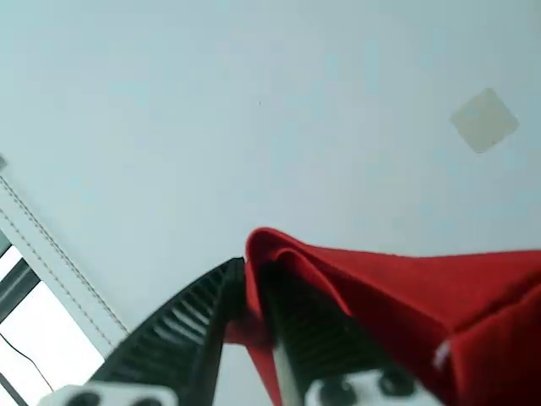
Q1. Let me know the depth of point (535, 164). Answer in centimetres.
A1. Around 48.0 centimetres.

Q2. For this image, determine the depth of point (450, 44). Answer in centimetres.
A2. Around 49.7 centimetres.

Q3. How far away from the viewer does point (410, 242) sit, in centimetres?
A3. Around 53.2 centimetres.

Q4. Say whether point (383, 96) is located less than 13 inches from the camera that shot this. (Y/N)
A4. N.

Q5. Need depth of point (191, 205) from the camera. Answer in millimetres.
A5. Around 630 millimetres.

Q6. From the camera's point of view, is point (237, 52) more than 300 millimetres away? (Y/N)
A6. Y.

